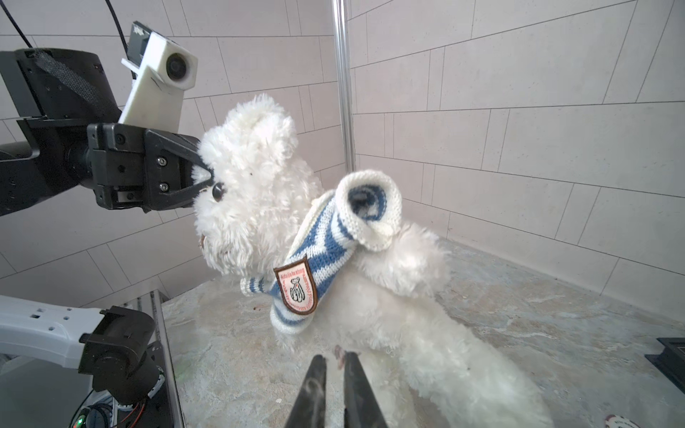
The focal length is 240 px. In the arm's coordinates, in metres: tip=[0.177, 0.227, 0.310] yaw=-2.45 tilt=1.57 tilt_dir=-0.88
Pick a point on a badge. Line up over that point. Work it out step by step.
Badge: at (296, 286)
Spot straight below the gripper: below the picture
Error right in the picture ≈ -0.021 m
Error up in the picture ≈ 0.059 m
Picture right, in the arm's axes = (cos(yaw), sin(yaw)) = (cos(-2.45), sin(-2.45)) = (-0.770, -0.638)
Picture up, in the arm's axes = (-sin(yaw), cos(yaw)) = (0.638, -0.770)
Move = error right × picture right + error up × picture up = -0.021 × (-0.770, -0.638) + 0.059 × (0.638, -0.770) = (0.054, -0.032) m
New position = tip + move = (0.177, 0.227) + (0.054, -0.032) = (0.231, 0.195) m
Distance to move = √(0.054² + (-0.032)²) = 0.063 m
Lined up already (within 0.02 m)? 0.063 ≥ 0.02, so no
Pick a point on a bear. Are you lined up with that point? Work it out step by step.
Bear: at (259, 178)
Spot straight below the gripper: below the picture
Error right in the picture ≈ -0.042 m
Error up in the picture ≈ 0.104 m
Picture right, in the arm's axes = (cos(yaw), sin(yaw)) = (cos(-2.45), sin(-2.45)) = (-0.770, -0.638)
Picture up, in the arm's axes = (-sin(yaw), cos(yaw)) = (0.638, -0.770)
Move = error right × picture right + error up × picture up = -0.042 × (-0.770, -0.638) + 0.104 × (0.638, -0.770) = (0.099, -0.053) m
New position = tip + move = (0.177, 0.227) + (0.099, -0.053) = (0.276, 0.174) m
Distance to move = √(0.099² + (-0.053)²) = 0.112 m
Lined up (within 0.02 m)? 0.112 ≥ 0.02, so no
